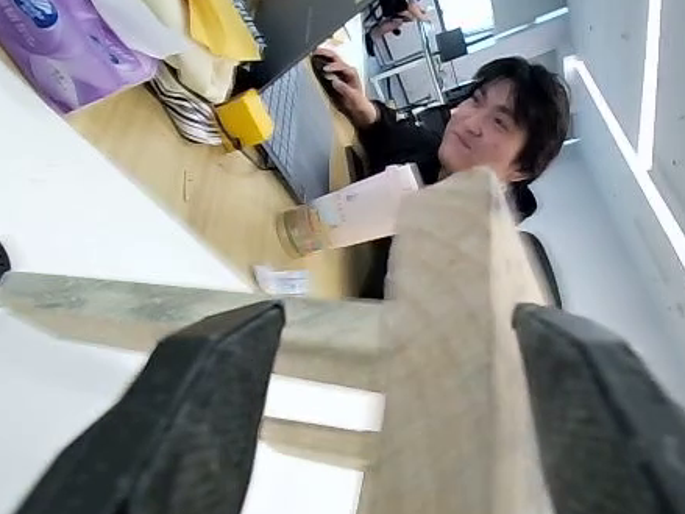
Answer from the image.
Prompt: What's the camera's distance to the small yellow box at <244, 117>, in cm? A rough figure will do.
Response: 51

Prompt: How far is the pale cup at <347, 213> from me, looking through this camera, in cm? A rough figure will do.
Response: 58

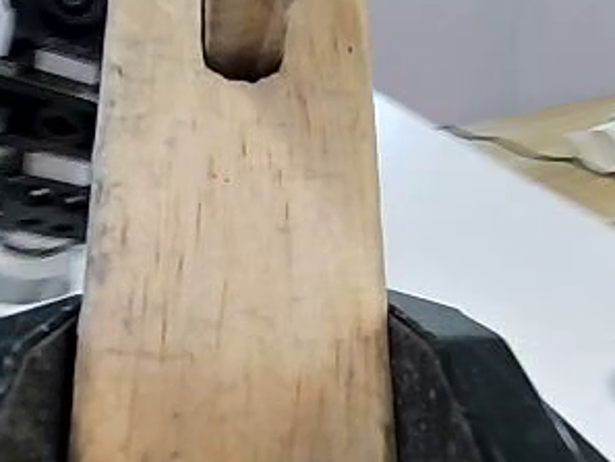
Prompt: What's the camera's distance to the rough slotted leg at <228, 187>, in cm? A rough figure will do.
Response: 9

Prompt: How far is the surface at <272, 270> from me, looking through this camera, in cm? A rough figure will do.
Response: 8

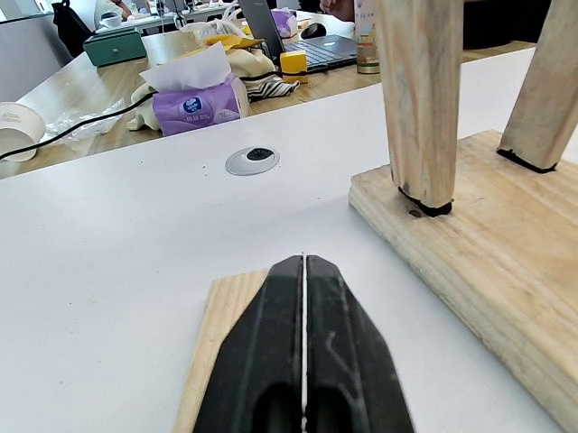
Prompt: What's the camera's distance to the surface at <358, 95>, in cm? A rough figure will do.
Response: 40

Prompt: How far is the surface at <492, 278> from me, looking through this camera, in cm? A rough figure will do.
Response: 13

